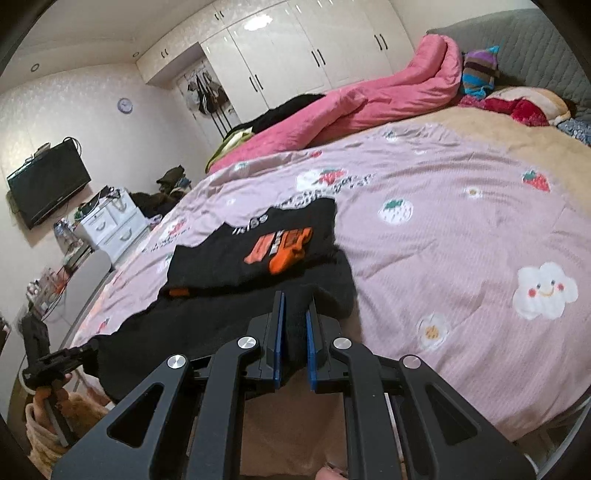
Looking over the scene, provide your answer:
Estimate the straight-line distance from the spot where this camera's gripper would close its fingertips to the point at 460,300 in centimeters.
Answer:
16.1

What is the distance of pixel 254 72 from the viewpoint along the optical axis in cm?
211.3

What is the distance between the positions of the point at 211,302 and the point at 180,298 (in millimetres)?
95

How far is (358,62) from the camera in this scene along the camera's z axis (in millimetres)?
1936

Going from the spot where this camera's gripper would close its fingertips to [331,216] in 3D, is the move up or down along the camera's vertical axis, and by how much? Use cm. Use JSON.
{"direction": "up", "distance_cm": 8.1}

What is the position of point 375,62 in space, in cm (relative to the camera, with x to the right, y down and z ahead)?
(94.8, -210.6, 189.3)

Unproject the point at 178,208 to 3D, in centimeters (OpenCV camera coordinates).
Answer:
(-51.9, -15.4, 92.5)

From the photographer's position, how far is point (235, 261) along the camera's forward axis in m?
0.400

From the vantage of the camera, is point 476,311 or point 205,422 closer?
point 205,422

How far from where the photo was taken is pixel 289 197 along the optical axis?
57.0 centimetres

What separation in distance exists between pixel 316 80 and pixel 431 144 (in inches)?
91.20

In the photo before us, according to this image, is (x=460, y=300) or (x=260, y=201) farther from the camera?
(x=260, y=201)

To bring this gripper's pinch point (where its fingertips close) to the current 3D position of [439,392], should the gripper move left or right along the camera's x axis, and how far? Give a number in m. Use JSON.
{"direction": "right", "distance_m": 0.042}

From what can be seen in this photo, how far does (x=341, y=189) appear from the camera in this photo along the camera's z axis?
47.7 centimetres

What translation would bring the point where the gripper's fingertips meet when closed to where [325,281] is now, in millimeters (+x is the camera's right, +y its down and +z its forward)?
(38, 11, 147)

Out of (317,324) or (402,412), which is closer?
(402,412)

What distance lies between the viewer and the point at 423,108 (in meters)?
0.822

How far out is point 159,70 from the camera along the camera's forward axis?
6.550ft

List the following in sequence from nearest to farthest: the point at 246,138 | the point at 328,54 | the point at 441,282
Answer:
the point at 441,282
the point at 246,138
the point at 328,54

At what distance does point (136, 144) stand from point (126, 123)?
12.53 inches

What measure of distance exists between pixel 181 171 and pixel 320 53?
2.144 meters

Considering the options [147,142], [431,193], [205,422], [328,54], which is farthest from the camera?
[147,142]

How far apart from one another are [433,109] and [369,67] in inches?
70.68

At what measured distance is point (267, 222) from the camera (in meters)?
0.488

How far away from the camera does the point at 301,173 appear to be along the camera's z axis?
2.209 feet

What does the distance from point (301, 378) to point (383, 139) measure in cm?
71.9

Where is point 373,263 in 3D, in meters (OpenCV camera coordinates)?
(0.098, 0.026, 0.267)
